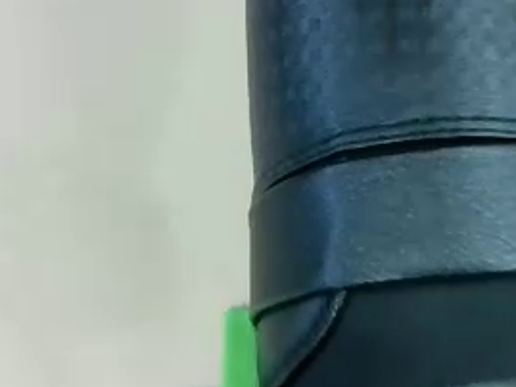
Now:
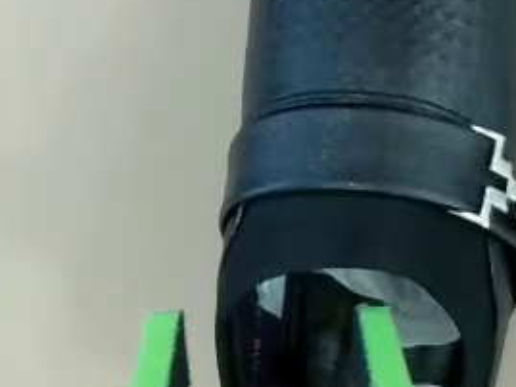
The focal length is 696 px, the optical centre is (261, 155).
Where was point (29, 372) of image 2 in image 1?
out of view
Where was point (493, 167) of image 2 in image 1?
moved
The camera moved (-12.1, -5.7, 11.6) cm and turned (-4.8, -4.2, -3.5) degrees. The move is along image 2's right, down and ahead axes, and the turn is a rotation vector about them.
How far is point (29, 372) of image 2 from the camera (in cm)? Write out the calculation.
Same point in image 1: out of view, so can't triangulate
Depth by eye ~ 30.4 cm
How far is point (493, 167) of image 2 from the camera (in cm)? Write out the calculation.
Same point in image 1: it moved, so can't triangulate
Depth by eye ~ 16.0 cm
